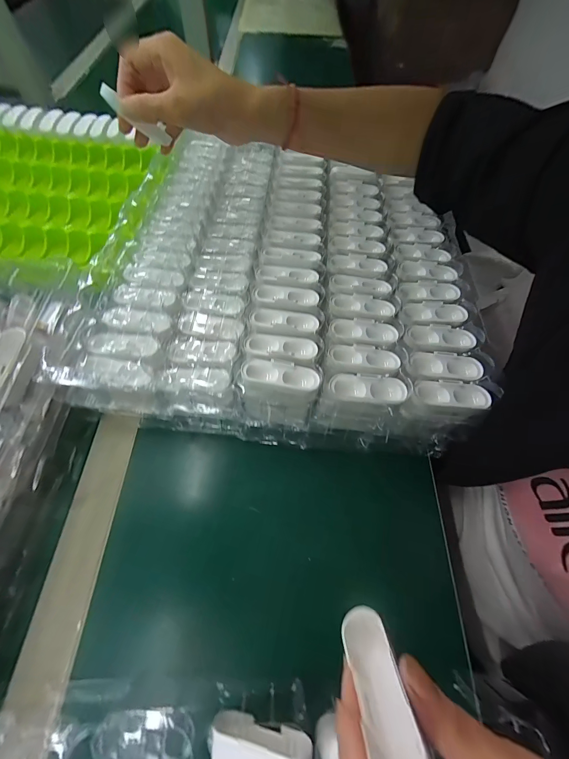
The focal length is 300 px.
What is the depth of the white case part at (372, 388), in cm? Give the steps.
Opposite edges: (327, 387), (408, 392)
Physical size ≈ 6.9 cm
Size in the image = √((408 - 327)² + (392 - 387)²) = 81 px
Depth = focal length × physical size / size in the image = 300 × 6.9 / 81 = 25.6 cm
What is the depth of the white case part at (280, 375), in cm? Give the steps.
Opposite edges: (241, 368), (321, 381)
Physical size ≈ 6.9 cm
Size in the image = √((321 - 241)² + (381 - 368)²) = 81 px
Depth = focal length × physical size / size in the image = 300 × 6.9 / 81 = 25.6 cm
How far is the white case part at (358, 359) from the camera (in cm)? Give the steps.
Opposite edges: (326, 357), (401, 363)
Physical size ≈ 7.0 cm
Size in the image = √((401 - 326)² + (363 - 357)²) = 75 px
Depth = focal length × physical size / size in the image = 300 × 7.0 / 75 = 28.0 cm
